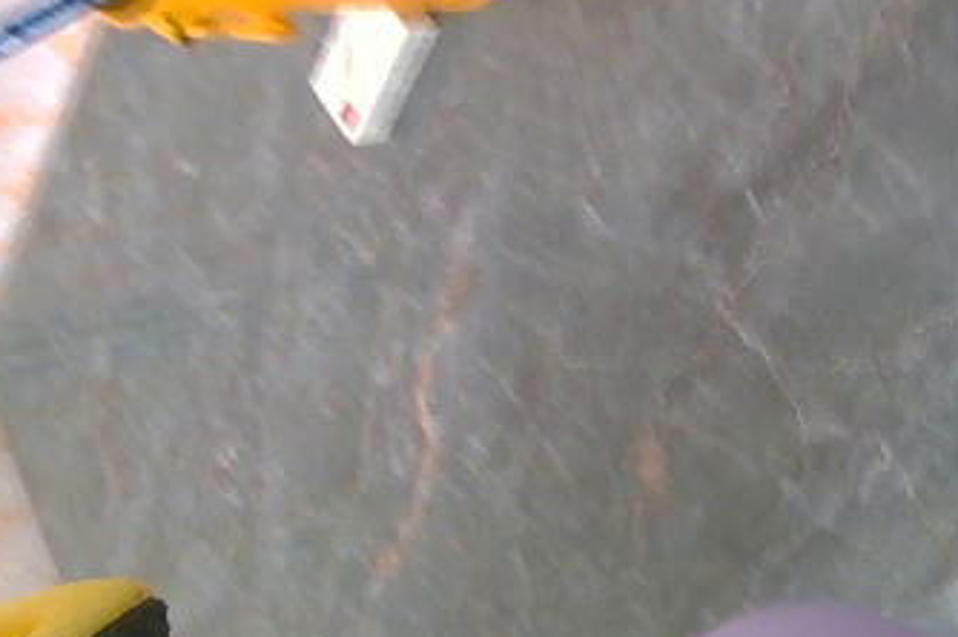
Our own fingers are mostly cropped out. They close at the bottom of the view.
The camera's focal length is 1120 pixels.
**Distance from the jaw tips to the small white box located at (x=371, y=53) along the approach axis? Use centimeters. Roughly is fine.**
31

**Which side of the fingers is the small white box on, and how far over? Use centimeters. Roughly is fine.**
9 to the left

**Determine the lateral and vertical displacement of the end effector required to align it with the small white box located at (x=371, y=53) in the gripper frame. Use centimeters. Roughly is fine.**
9 to the left / 5 down

